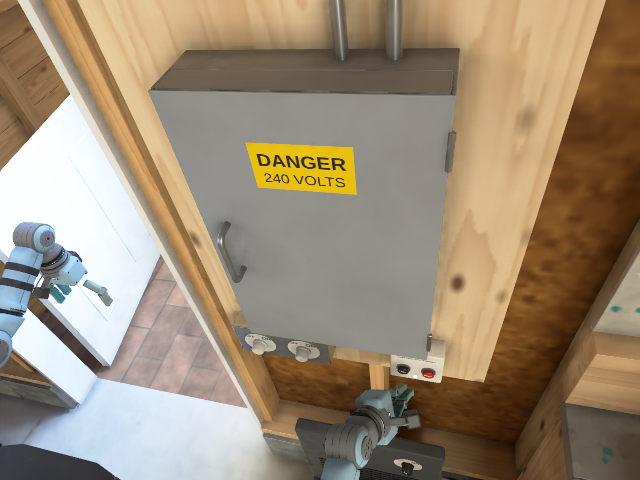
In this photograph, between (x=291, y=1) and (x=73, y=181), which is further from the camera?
(x=73, y=181)

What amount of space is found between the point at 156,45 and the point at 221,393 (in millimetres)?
1702

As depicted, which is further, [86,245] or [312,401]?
[86,245]

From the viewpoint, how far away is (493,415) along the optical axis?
1383 mm

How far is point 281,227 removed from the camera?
637mm

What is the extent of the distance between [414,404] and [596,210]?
3.044ft

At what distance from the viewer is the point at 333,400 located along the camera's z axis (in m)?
1.592

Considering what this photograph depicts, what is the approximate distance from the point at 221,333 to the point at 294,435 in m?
0.612

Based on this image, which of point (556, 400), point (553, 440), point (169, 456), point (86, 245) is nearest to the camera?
point (553, 440)

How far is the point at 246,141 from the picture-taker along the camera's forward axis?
0.537 m

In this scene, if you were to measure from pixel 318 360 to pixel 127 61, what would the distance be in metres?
0.718

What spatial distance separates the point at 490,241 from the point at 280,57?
41.4 centimetres

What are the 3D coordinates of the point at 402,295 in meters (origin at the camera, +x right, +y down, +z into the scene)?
(0.125, 0.084, 0.685)

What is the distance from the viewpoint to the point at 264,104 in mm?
493

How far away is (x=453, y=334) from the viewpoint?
2.993 feet

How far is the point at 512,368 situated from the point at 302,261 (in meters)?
0.769

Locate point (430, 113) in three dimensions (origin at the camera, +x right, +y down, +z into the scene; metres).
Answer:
(0.110, -0.126, 0.453)

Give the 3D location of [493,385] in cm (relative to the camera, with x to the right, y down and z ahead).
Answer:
(47.8, 40.1, 125.0)

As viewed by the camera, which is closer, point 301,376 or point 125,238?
point 301,376

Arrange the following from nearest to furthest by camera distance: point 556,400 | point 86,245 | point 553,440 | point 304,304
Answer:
point 304,304
point 553,440
point 556,400
point 86,245

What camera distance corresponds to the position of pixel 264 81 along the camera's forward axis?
499 millimetres

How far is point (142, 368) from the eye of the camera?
213.0 cm

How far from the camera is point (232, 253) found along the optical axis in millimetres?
711
